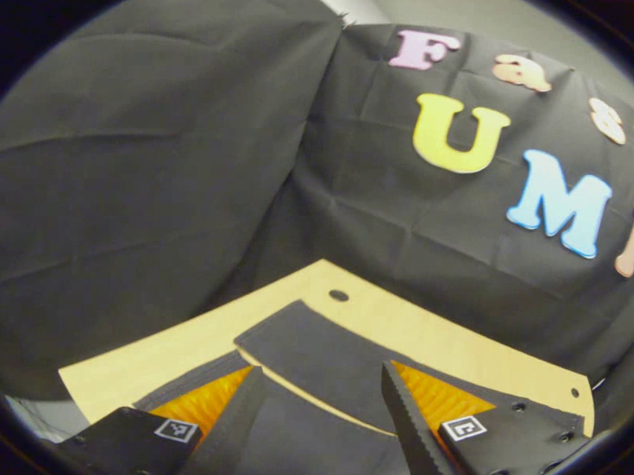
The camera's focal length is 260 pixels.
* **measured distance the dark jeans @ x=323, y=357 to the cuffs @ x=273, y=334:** 120 mm
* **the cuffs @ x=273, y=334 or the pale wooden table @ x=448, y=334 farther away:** The pale wooden table
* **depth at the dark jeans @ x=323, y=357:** 452 mm
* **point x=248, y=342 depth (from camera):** 443 mm
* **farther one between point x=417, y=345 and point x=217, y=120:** Point x=217, y=120
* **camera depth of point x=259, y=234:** 1345 mm
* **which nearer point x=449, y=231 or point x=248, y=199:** Point x=449, y=231
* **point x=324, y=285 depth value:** 776 mm
